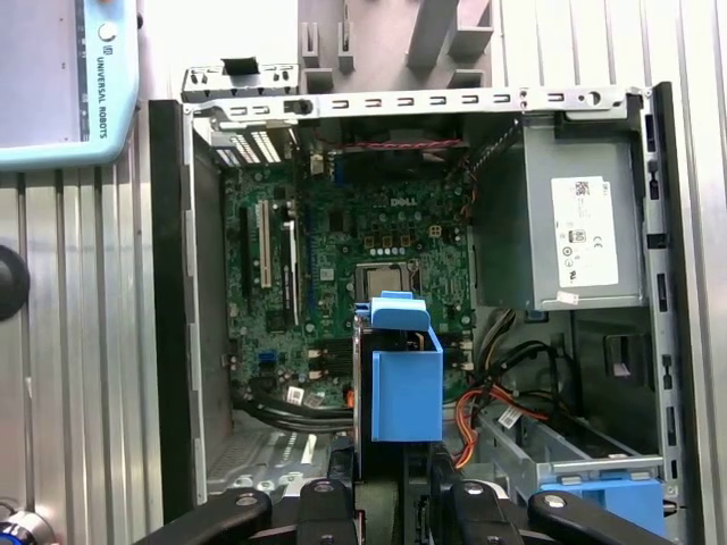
Looking at the spot at pixel [174, 504] and the spot at pixel [474, 69], what sits nearer the lens is the spot at pixel [174, 504].
Relative to the camera, the spot at pixel [440, 301] sits at a depth of 453 mm.
The distance between the camera and the spot at pixel [190, 312] comes out to 297 mm.
The z-distance from the camera to the spot at pixel [102, 344] is 460 mm.
The straight-line distance between the spot at pixel [440, 301] and the spot at pixel [174, 504] is 287 mm.
In this photo, of the spot at pixel [290, 442] and the spot at pixel [400, 38], the one closer to the camera is the spot at pixel [290, 442].
Measured point to point, the spot at pixel [400, 38] and the spot at pixel [474, 69] are 94 mm apart.
